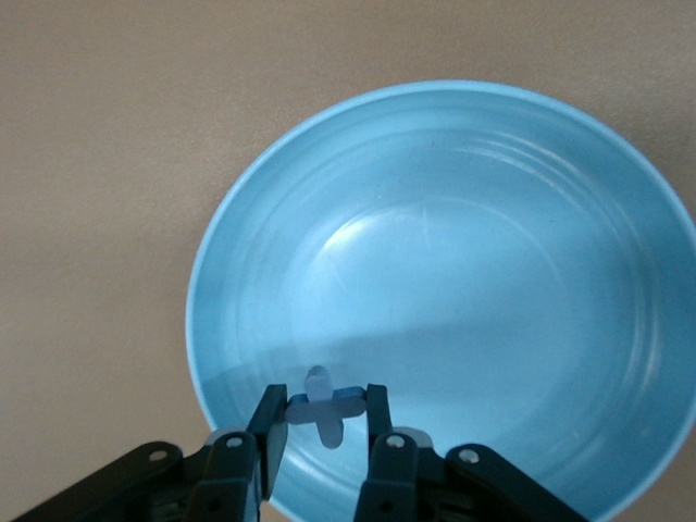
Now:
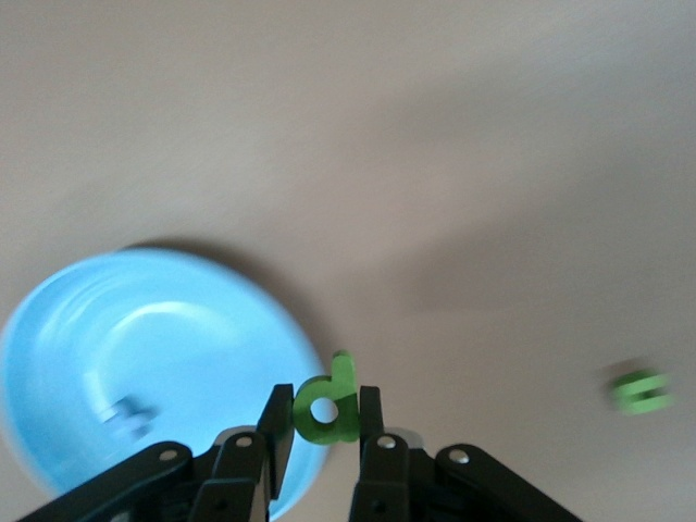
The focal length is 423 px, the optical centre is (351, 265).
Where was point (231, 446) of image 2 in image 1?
on the gripper
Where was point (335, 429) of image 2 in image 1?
moved
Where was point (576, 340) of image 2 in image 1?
out of view
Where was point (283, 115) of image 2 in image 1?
out of view
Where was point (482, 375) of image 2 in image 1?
out of view
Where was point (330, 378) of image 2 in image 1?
moved
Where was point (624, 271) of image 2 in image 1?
out of view
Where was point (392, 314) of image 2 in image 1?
out of view
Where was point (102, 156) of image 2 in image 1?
out of view
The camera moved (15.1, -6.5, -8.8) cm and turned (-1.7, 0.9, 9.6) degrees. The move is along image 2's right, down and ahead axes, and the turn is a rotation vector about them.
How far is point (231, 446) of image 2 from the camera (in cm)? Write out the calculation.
Same point in image 1: it moves with the camera, so can't triangulate
Depth by eye ≈ 11.6 cm
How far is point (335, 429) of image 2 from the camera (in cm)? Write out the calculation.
Same point in image 1: it moved, so can't triangulate
Depth by eye ≈ 14.9 cm
